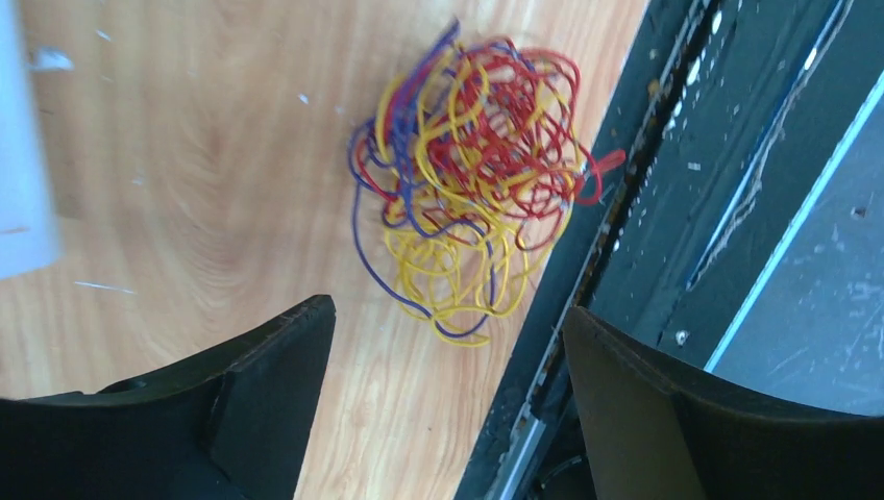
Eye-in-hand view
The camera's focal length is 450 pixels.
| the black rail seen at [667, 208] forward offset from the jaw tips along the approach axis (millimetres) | 107 |
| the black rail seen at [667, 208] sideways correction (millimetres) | right 124 |
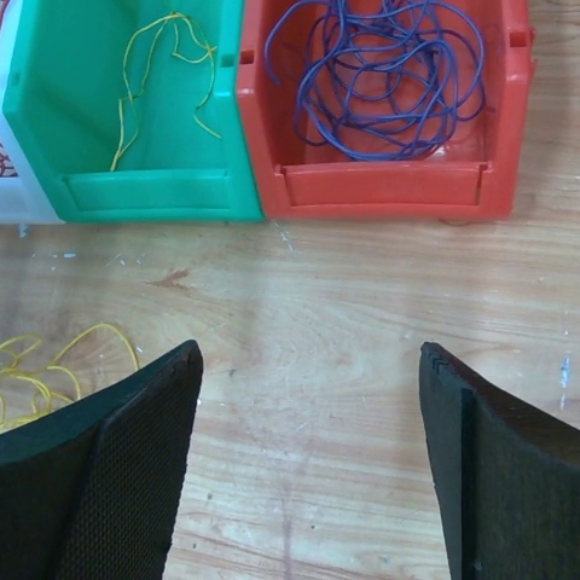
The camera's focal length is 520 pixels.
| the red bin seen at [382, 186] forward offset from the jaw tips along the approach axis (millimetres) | 112 |
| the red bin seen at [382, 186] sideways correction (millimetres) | right 29 |
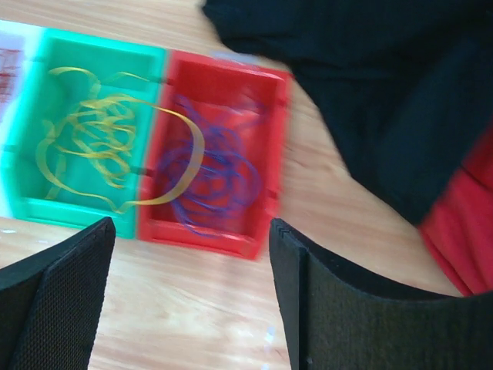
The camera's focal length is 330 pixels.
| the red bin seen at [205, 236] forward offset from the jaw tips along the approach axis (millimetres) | 82 |
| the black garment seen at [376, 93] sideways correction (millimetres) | right 201 |
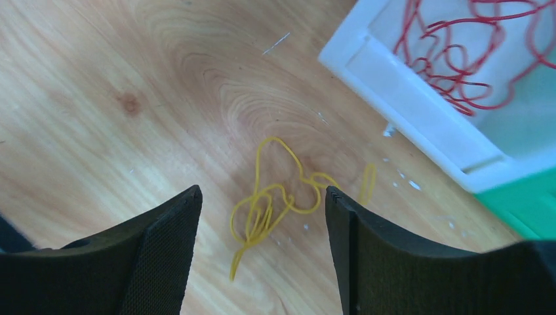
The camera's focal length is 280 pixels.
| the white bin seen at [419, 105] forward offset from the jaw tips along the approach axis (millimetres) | 34 |
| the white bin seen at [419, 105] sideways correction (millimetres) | right 82 |
